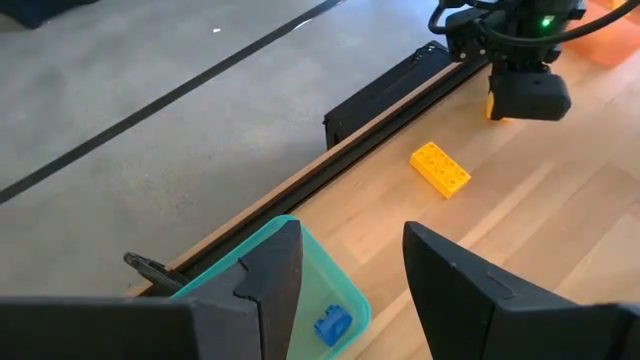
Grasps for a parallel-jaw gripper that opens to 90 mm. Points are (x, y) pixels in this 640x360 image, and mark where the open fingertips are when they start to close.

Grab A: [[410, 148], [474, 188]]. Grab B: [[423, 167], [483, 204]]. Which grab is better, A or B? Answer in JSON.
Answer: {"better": "A", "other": "finger_hits_object"}

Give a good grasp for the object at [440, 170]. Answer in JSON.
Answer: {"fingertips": [[410, 150], [462, 198]]}

